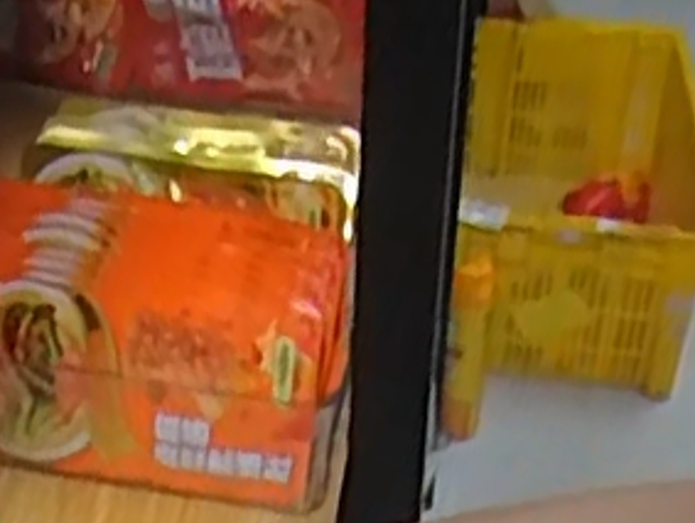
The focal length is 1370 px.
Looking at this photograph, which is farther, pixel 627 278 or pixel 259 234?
pixel 627 278

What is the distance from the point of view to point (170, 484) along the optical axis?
52.3 centimetres

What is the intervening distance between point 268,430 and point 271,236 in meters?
0.079

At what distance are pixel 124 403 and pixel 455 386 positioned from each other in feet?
4.645

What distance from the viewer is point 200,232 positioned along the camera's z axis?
0.546m

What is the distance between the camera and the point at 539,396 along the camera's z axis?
204.0cm

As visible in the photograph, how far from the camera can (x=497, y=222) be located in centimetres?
202.4

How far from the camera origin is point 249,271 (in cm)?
53.2

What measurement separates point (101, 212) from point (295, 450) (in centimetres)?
12.3

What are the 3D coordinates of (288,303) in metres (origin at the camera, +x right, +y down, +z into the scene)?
(-0.022, 0.016, 0.518)

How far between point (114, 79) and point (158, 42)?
3.8 cm

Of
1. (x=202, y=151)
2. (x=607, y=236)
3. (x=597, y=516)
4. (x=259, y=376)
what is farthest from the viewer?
(x=607, y=236)

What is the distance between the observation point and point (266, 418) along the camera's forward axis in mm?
512

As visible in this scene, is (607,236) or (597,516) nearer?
(597,516)

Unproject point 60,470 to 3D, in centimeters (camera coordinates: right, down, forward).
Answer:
(-11.1, 8.1, 53.1)

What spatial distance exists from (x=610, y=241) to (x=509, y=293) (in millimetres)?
161

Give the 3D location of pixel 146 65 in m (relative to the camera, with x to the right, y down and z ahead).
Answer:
(-0.113, -0.110, 0.759)

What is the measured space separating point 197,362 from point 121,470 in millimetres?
55

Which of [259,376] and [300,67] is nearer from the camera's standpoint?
[259,376]

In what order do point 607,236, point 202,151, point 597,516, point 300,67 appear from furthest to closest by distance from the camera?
1. point 607,236
2. point 300,67
3. point 202,151
4. point 597,516

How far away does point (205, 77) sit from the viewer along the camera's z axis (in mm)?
758

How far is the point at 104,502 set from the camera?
52.5 cm

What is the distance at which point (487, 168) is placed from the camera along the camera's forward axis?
282.3 cm
